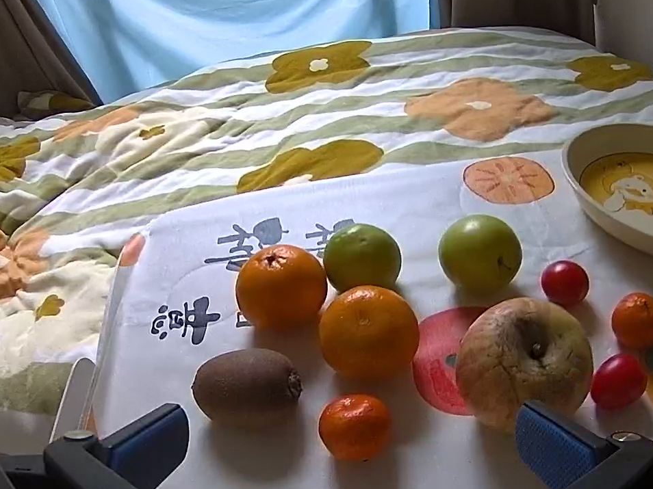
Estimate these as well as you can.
Does the kiwi measure less than 0.03 m from side to side? Answer yes or no.
no
The flowered quilt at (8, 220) — depth (m)? Roughly is fine.
0.89 m
Depth reading at the kiwi (m)? Roughly is fine.
0.27 m
